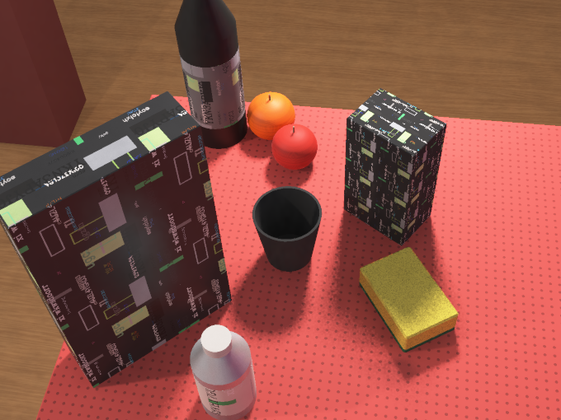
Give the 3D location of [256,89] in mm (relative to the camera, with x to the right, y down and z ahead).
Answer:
(-77, -382, 2499)

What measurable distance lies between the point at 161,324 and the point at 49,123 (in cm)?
155.8

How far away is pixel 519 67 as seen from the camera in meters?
2.507

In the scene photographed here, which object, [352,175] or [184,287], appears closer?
[184,287]

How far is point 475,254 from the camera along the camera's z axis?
0.971 m

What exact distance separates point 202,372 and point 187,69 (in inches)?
15.87

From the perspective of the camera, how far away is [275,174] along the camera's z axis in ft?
3.496

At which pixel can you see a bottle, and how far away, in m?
(223,373), 0.778 m

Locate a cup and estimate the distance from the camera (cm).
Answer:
[287, 222], 98.4 cm

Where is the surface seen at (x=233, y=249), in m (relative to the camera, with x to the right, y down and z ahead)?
(-0.060, 0.049, 0.993)

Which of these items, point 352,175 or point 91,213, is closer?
point 91,213

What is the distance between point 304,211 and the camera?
37.81 inches

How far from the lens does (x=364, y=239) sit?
993 mm

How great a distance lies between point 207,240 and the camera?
0.832m

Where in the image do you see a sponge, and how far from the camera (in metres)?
(407,299), 0.896 metres

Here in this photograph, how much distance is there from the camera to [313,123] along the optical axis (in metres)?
1.121

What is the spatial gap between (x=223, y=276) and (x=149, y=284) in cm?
10.5

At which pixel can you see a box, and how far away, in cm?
(119, 234), 73.6 cm

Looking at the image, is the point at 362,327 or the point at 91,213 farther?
the point at 362,327

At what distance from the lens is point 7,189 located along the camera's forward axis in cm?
67.1

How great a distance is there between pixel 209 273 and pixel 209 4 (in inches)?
12.50
